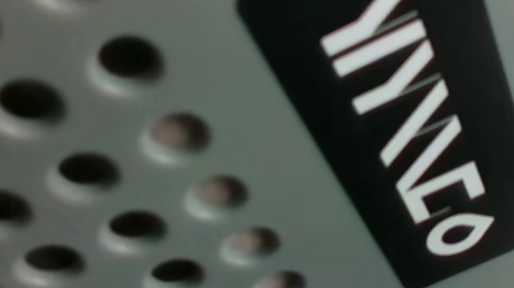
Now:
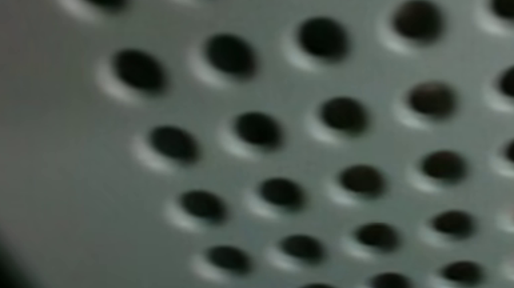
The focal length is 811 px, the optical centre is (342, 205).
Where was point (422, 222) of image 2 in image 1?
[42, 173]
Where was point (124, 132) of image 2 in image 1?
out of view
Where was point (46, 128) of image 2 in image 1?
out of view
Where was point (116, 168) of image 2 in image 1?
out of view
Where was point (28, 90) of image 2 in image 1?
out of view
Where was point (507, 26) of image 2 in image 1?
out of view
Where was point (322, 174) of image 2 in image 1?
out of view
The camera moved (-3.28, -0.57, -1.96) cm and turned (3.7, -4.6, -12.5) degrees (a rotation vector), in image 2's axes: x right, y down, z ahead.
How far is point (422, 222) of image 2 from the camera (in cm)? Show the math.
Same point in image 1: (42, 173)
Lens distortion: small
Corrected for the turn = (42, 173) rotated by (-3.7, 4.6, 12.5) degrees = (122, 170)
Shift in x = 122 - 422 = -300 px
Pixels from centre = 122 - 342 = -220 px
Depth = (focal length × move right - pixels from centre × move ahead) / shift = (811 × (-3.28) - (-220) × (-1.96)) / (-300) = (-2660.08 - 431.2) / (-300) = -3091.28 / (-300) = 10.3 cm
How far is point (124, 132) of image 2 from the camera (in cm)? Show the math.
Same point in image 1: out of view, so can't triangulate
Depth ≈ 9.2 cm
